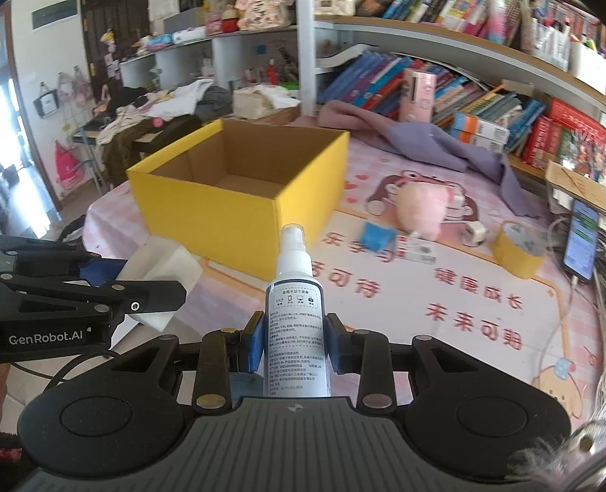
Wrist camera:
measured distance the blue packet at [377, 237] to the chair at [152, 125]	0.836 metres
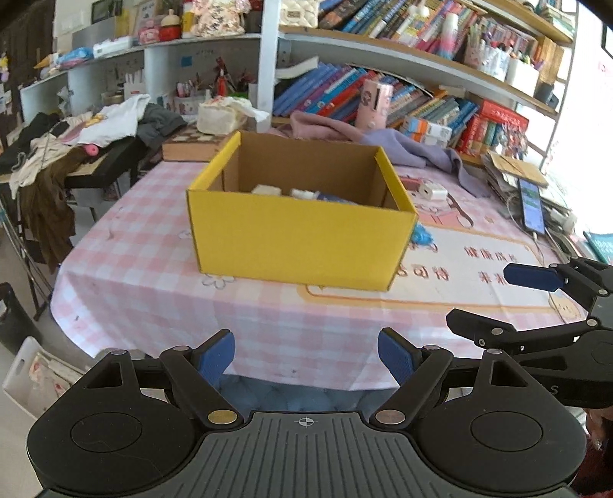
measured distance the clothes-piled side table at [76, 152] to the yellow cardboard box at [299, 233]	0.722 metres
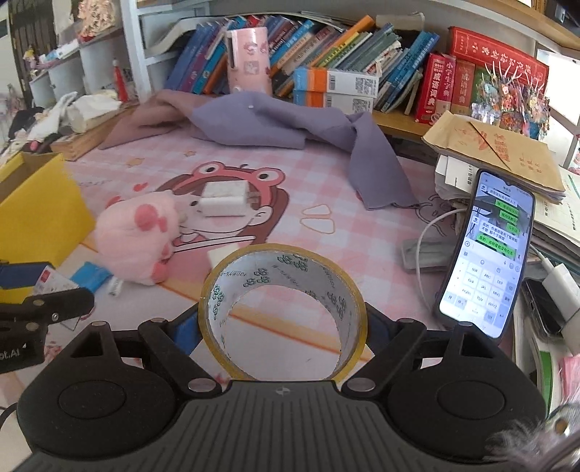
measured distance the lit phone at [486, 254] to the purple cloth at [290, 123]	0.343 metres
